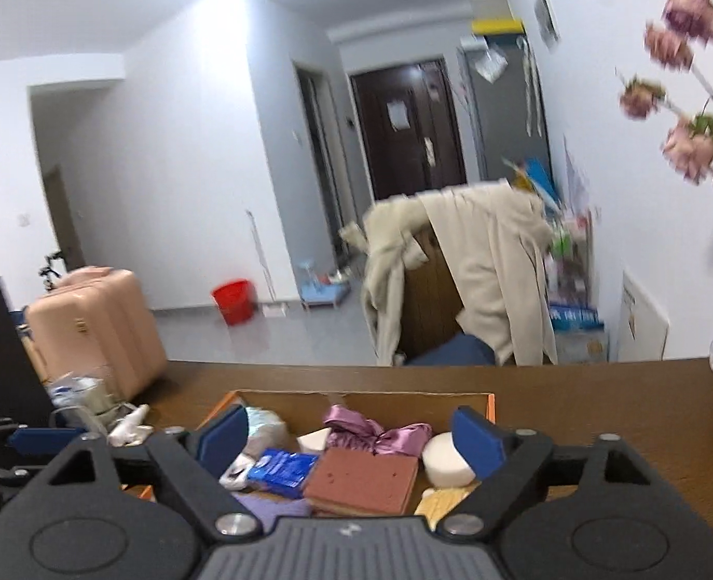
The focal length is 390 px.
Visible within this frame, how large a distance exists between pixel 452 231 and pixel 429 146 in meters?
3.680

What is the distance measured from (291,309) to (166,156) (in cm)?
169.7

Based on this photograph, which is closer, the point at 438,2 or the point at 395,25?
the point at 438,2

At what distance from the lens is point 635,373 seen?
433 mm

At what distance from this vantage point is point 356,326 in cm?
255.2

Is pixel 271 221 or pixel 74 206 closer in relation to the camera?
pixel 271 221

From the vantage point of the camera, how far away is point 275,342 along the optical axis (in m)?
2.551

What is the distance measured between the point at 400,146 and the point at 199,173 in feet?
8.216

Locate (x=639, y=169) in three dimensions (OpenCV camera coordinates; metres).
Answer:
(0.849, -0.383, 0.893)

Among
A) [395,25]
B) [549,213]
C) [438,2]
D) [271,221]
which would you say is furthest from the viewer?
[395,25]

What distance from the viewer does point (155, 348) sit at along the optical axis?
2.205 ft

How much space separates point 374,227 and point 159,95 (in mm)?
2736

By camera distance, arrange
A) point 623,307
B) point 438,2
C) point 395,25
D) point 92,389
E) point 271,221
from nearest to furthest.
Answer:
point 92,389, point 623,307, point 271,221, point 438,2, point 395,25

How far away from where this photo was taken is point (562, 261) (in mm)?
1686

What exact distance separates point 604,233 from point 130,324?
5.399ft

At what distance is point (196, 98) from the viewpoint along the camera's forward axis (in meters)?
2.564

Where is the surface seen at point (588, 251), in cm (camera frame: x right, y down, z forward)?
(113.7, -20.9, 164.9)

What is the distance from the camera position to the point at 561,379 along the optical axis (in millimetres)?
469

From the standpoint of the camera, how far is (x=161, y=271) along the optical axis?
3.309 m

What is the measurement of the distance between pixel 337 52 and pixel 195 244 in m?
2.887

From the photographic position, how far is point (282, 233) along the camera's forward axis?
2.808 meters

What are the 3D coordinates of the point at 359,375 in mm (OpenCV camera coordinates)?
(4, 132, 590)

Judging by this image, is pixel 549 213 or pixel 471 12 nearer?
pixel 549 213
